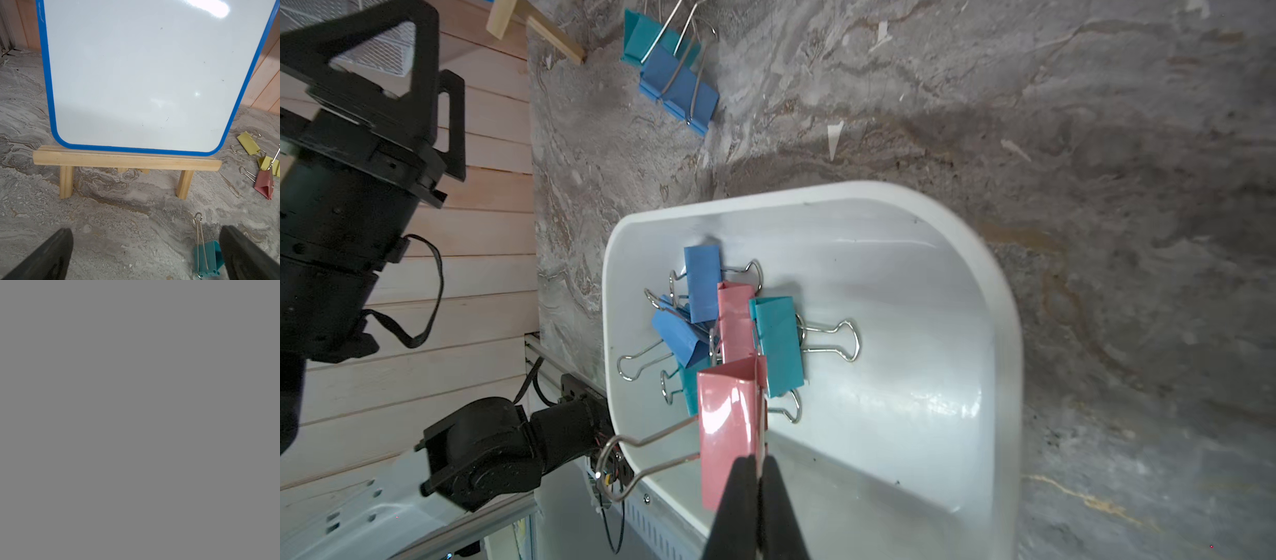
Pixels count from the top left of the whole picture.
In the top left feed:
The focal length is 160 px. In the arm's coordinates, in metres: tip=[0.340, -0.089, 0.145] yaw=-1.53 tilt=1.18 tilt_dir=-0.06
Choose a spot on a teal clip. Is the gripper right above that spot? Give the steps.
Teal clip: at (207, 254)
Where the gripper would land: (121, 259)
Offset right in the picture ≈ 0.098 m
Offset up in the picture ≈ 0.002 m
Picture right, in the arm's axes = (cos(yaw), sin(yaw)) = (cos(-1.53), sin(-1.53)) = (0.041, -0.999)
Picture up, in the arm's axes = (-sin(yaw), cos(yaw)) = (0.999, 0.041)
Move = offset right × picture right + offset up × picture up = 0.098 × (0.041, -0.999) + 0.002 × (0.999, 0.041) = (0.006, -0.098) m
New position = tip + move = (0.340, -0.089) + (0.006, -0.098) = (0.346, -0.187) m
Distance to move = √(0.006² + (-0.098)²) = 0.098 m
Lined up (within 0.02 m)? 0.098 ≥ 0.02, so no
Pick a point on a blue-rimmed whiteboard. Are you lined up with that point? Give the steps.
Blue-rimmed whiteboard: at (144, 72)
Where the gripper would land: (121, 259)
Offset right in the picture ≈ -0.008 m (measured in the arm's xy plane; from this camera angle, the point appears right of the landing spot)
Offset up in the picture ≈ 0.124 m
Picture right, in the arm's axes = (cos(yaw), sin(yaw)) = (cos(-1.53), sin(-1.53)) = (0.041, -0.999)
Picture up, in the arm's axes = (-sin(yaw), cos(yaw)) = (0.999, 0.041)
Move = offset right × picture right + offset up × picture up = -0.008 × (0.041, -0.999) + 0.124 × (0.999, 0.041) = (0.124, 0.013) m
New position = tip + move = (0.340, -0.089) + (0.124, 0.013) = (0.464, -0.076) m
Distance to move = √(0.124² + 0.013²) = 0.125 m
Lined up (within 0.02 m)? 0.125 ≥ 0.02, so no
